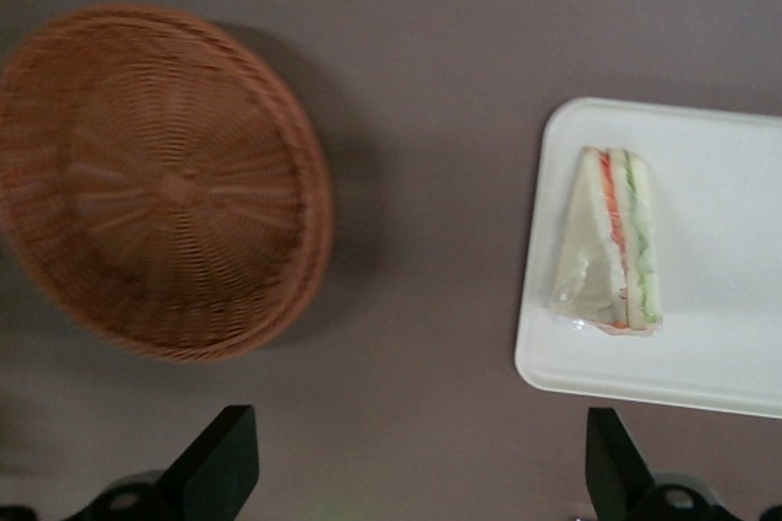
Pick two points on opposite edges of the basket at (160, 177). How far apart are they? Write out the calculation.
Physical size ≈ 28.6 cm
Opposite edges: (166, 9), (166, 356)
Apparent size = 356 − 9 = 347 px
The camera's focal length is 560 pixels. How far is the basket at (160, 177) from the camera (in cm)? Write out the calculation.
Depth = focal length × physical size ÷ apparent size = 560 × 28.6 ÷ 347 = 46.2 cm
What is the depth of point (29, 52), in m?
0.419
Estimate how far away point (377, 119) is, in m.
0.466
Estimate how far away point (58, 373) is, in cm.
57.3
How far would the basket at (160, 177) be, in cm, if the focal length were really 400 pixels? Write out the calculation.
Depth = focal length × physical size ÷ apparent size = 400 × 28.6 ÷ 347 = 33.0 cm
